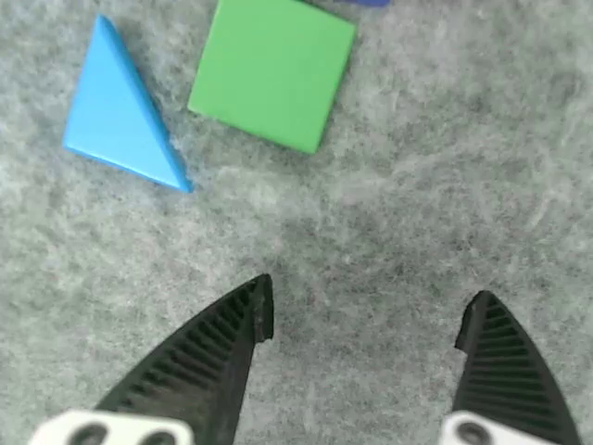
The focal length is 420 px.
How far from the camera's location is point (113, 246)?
0.12m

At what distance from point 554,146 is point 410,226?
0.05 metres

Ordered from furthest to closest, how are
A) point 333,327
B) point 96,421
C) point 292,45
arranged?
point 333,327
point 292,45
point 96,421

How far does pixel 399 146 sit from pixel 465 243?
37 millimetres

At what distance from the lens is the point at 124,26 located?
112 millimetres

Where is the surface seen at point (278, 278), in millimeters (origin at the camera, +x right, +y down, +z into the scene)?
(-8, 17, 126)

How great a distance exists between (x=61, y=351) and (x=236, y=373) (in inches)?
2.52

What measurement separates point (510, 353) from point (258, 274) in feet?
0.23

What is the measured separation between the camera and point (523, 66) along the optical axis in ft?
0.40

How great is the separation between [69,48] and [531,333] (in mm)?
162

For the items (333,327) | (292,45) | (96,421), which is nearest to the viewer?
(96,421)

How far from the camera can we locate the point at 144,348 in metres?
0.13

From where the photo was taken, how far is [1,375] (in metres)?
0.12

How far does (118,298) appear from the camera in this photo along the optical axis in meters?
0.12

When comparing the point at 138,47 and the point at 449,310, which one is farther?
the point at 449,310

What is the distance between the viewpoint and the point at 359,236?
0.413 ft

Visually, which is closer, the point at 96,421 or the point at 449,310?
the point at 96,421

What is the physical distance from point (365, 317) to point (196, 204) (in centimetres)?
6.2

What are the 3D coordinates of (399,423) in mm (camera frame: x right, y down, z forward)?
(31, 66, 138)

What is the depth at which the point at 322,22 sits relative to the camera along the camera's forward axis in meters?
0.11

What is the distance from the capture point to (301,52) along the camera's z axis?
0.11 meters

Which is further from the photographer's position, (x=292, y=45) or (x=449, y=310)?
(x=449, y=310)

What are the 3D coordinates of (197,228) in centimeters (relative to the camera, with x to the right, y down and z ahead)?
(-3.1, 0.2, 12.2)
